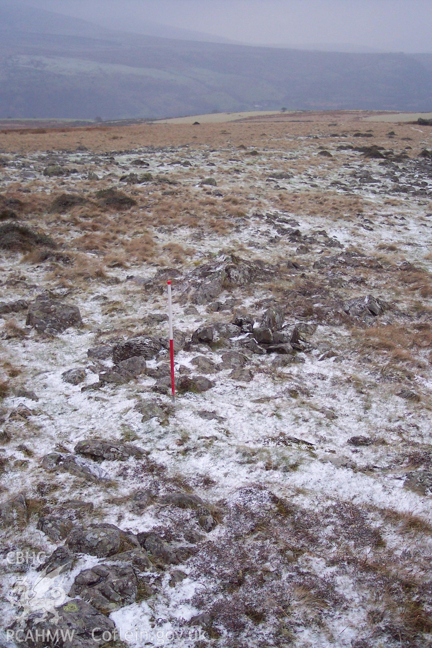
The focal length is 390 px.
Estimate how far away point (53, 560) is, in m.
4.223
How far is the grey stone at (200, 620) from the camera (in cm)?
378.1
